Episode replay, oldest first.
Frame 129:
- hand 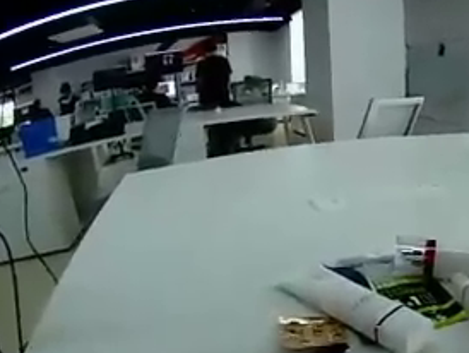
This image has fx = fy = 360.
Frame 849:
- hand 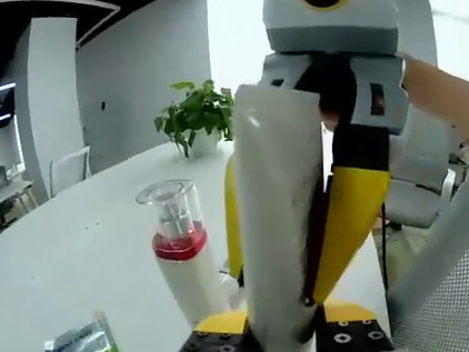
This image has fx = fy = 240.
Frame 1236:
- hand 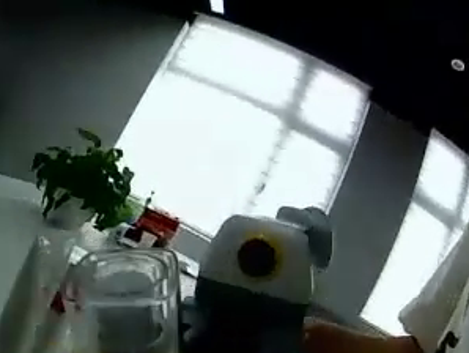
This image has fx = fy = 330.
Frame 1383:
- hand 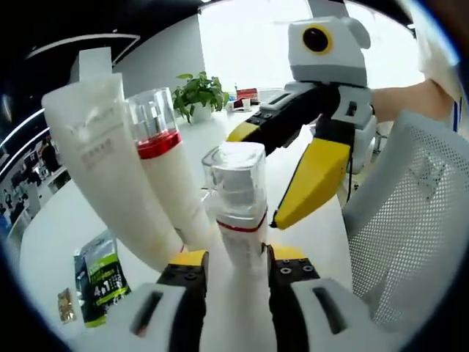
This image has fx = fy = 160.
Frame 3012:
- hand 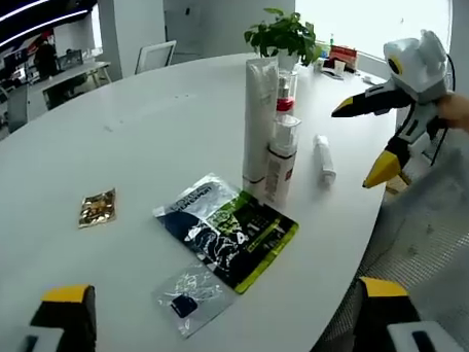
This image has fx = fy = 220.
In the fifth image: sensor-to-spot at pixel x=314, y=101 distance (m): 0.65
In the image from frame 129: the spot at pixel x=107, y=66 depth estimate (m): 5.95
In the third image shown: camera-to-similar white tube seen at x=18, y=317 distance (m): 0.17
